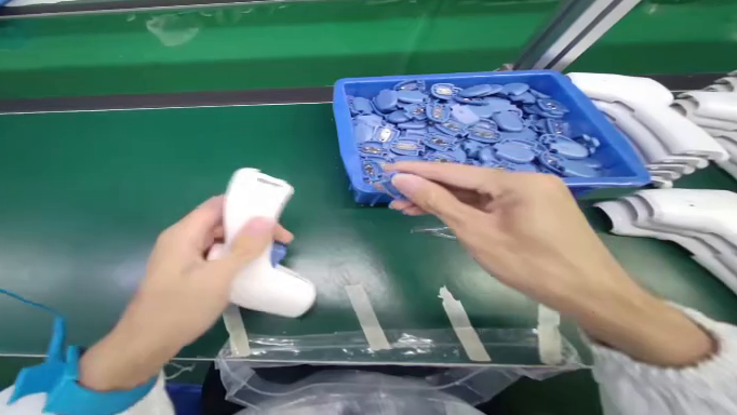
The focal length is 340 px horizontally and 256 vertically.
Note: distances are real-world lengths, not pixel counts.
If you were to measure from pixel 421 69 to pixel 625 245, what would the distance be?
791 mm

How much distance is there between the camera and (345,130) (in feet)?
1.08

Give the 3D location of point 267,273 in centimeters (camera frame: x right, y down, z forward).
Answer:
(-7.6, 6.6, 26.5)

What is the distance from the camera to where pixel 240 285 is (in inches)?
10.33

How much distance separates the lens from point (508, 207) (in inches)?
8.65

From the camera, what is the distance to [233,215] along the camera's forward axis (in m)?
0.23

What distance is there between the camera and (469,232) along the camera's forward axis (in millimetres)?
227

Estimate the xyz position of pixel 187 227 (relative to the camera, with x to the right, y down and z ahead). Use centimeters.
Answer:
(-11.9, 2.2, 21.5)

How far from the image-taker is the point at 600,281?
0.684 feet

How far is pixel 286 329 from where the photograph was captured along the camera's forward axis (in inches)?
12.76

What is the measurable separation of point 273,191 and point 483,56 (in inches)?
39.94

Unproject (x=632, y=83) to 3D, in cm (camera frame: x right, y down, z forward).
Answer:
(27.1, -17.7, 41.3)

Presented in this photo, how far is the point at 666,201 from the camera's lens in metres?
0.38

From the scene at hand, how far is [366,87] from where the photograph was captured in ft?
1.20
